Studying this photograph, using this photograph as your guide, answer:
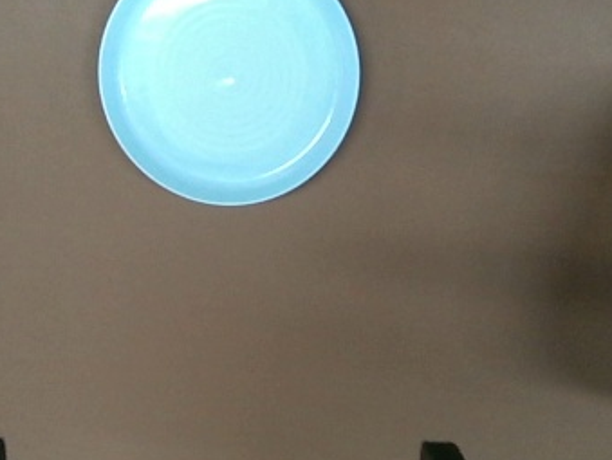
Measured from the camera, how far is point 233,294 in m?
0.55

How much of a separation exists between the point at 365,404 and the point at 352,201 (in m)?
0.17

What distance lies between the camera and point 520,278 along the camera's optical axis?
1.816 ft

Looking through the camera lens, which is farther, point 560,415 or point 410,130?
point 560,415

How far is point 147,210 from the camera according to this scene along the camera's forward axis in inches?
21.01

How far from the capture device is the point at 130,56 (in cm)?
49.5

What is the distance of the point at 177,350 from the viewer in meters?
0.56

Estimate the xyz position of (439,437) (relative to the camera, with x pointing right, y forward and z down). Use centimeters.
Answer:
(10.9, 59.0, 17.1)

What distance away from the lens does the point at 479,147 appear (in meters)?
0.53

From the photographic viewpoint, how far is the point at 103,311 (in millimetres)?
555

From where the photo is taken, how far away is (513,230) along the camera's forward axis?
0.54 meters

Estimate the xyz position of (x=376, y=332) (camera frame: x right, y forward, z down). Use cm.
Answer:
(5.5, 56.4, 8.2)

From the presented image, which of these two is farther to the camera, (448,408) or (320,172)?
(448,408)

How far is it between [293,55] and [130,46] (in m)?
0.12

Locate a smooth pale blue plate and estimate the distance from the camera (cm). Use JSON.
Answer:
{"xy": [231, 71], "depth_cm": 50.2}

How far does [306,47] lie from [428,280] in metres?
0.20

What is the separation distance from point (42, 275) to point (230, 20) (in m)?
0.25
